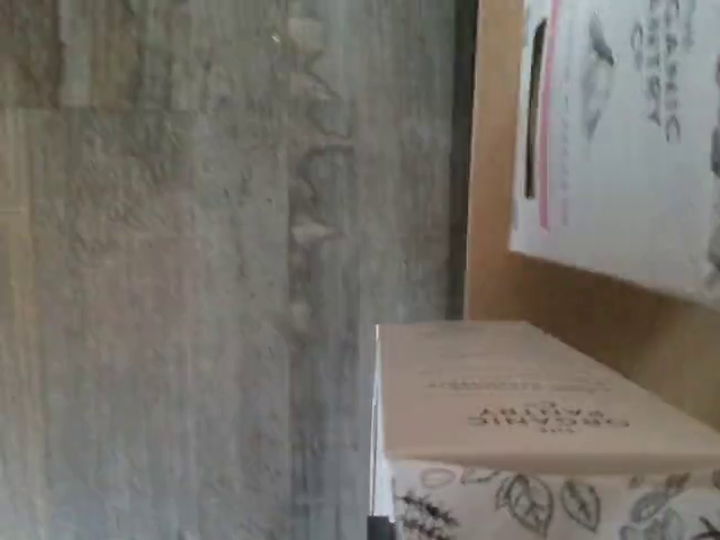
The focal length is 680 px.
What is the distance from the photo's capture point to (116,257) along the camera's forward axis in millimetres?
389

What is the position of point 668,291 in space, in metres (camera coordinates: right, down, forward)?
(0.074, 0.002, 0.170)

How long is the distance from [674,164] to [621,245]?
0.038m

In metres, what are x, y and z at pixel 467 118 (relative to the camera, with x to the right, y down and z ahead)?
(0.056, -0.094, 0.392)

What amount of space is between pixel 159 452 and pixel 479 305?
212mm

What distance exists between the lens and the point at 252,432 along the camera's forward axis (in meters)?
0.406

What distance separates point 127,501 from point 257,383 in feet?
0.342

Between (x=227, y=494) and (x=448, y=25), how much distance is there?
0.303 m

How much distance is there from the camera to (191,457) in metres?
0.405

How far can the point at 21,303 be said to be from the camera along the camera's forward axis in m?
0.389

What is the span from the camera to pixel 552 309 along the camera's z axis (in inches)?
13.19

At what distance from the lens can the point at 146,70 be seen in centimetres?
37.8

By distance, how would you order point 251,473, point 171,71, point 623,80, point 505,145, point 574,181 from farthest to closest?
point 251,473 → point 171,71 → point 505,145 → point 574,181 → point 623,80

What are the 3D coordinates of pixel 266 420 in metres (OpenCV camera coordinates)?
(-0.062, 0.082, 0.406)

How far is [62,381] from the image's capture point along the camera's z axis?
0.395 m

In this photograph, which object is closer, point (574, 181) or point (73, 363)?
point (574, 181)

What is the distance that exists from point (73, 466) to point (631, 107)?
14.27 inches

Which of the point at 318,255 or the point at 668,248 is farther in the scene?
the point at 318,255

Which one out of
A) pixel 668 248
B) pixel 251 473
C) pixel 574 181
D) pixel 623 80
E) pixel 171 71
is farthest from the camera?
pixel 251 473

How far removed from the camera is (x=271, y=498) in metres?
0.411

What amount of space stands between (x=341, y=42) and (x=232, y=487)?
0.268 m

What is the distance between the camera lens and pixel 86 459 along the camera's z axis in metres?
0.402

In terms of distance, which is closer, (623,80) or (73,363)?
(623,80)
